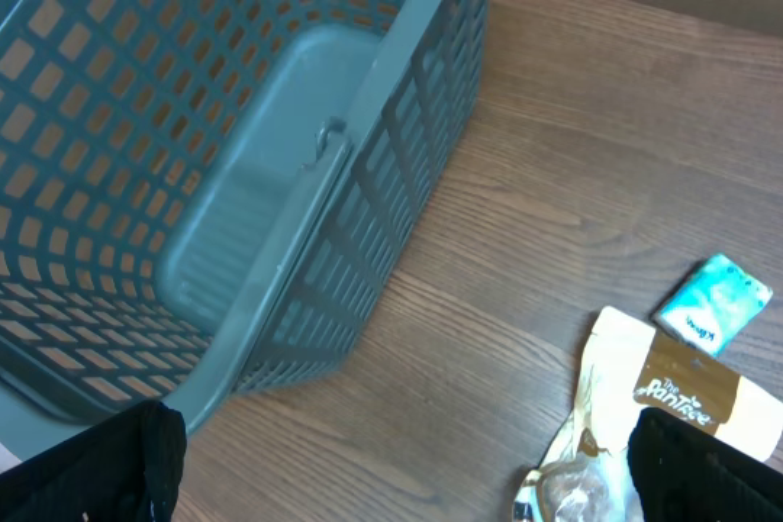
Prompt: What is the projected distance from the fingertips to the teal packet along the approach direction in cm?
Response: 25.6

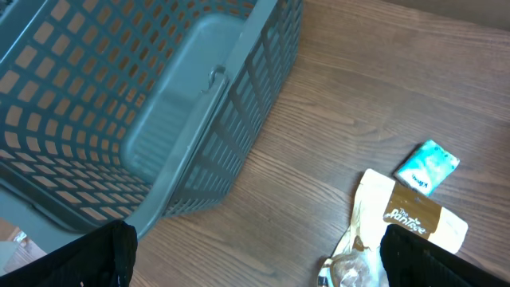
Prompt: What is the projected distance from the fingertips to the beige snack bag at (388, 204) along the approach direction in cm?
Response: 21.5

